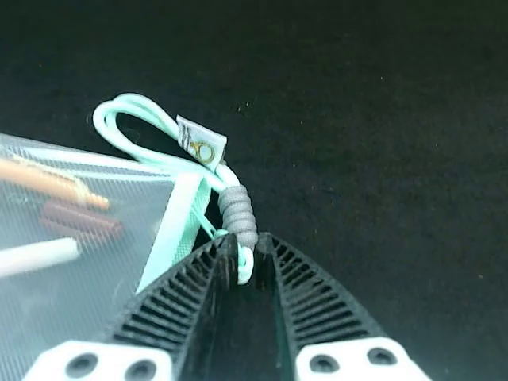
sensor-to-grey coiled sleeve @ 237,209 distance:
16.5 centimeters.
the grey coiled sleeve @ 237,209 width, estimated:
1.5 centimeters.
